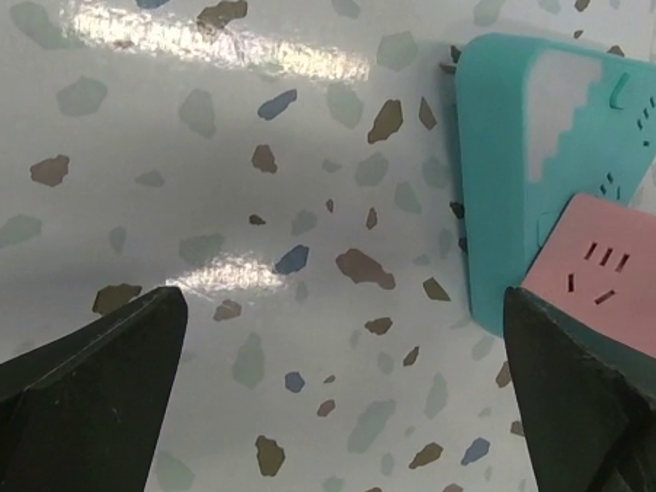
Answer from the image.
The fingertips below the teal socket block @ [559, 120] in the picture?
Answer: yes
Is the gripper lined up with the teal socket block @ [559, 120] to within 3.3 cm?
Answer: no
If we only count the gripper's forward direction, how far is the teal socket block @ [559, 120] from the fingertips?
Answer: ~3.2 in
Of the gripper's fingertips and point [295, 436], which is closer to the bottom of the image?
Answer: point [295, 436]
